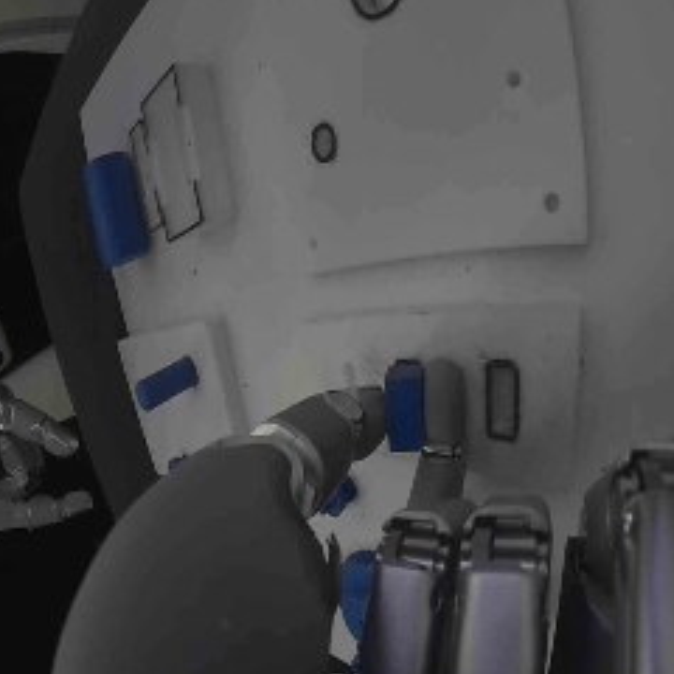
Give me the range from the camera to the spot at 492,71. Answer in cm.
10.1
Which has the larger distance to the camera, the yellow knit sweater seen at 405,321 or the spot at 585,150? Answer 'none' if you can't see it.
none
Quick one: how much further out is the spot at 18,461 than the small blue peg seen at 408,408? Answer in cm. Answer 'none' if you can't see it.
11.0
